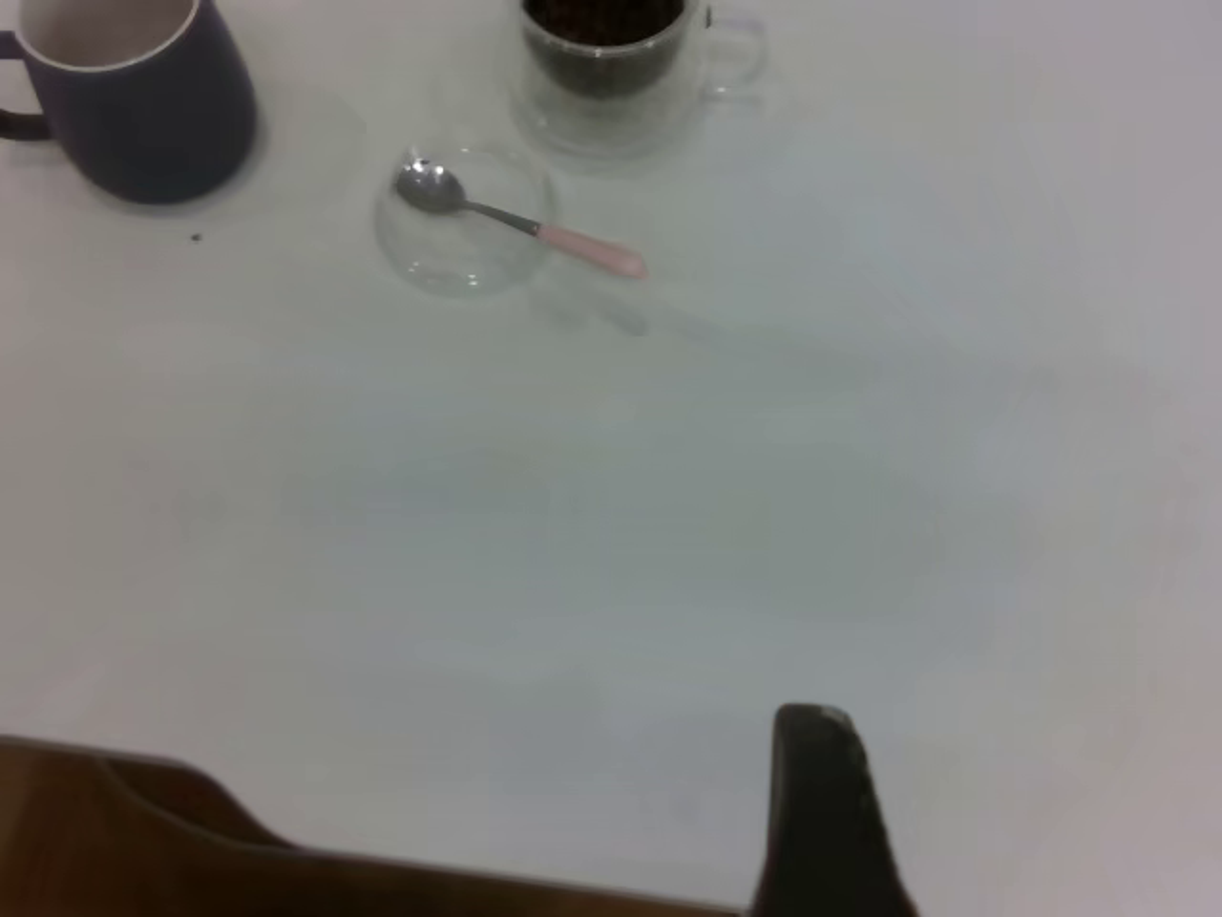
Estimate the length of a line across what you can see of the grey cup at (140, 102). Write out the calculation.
True span ≈ 9.5 cm
Endpoints: (39, 102), (254, 102)
Apparent span = 254 − 39 = 215 px
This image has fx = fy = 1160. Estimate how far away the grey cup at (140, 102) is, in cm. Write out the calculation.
Depth = focal length × true span ÷ apparent span = 1160 × 9.5 ÷ 215 = 51.3 cm
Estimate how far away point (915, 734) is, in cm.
45.4
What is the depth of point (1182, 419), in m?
0.51
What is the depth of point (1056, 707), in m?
0.46
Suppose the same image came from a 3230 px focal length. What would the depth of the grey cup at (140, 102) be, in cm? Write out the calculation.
Depth = focal length × true span ÷ apparent span = 3230 × 9.5 ÷ 215 = 142.7 cm
